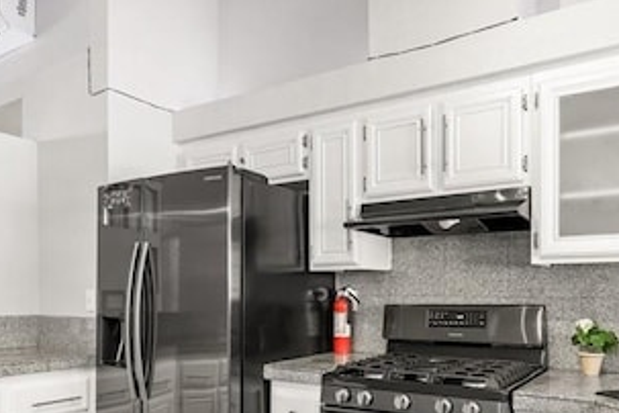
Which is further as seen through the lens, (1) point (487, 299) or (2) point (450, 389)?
(1) point (487, 299)

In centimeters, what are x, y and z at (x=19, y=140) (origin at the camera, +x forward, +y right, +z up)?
(353, -171, 36)

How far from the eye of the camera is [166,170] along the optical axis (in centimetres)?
343

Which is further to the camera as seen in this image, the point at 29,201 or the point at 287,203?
the point at 29,201

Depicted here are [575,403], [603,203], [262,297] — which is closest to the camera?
[575,403]

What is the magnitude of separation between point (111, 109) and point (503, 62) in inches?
79.4

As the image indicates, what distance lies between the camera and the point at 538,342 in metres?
2.30

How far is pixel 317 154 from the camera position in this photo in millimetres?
2826

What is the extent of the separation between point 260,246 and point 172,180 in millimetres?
499

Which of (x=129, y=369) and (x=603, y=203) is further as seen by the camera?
(x=129, y=369)

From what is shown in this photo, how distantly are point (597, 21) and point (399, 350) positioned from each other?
1.64 metres

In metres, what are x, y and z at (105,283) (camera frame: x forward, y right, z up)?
(2.86, -1.02, -0.41)

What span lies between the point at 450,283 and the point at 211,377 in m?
1.21

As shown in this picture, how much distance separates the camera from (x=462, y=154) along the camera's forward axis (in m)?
2.36

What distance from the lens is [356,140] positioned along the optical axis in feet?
8.86

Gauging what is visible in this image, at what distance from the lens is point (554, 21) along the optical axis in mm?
2205

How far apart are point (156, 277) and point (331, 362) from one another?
91 centimetres

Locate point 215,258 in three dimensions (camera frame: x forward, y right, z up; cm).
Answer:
(242, -40, -24)

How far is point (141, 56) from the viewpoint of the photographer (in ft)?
11.0

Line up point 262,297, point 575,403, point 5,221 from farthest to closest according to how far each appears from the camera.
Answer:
point 5,221, point 262,297, point 575,403

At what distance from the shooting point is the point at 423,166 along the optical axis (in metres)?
2.46

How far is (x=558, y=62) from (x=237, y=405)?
1.92 m

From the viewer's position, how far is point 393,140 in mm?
2587
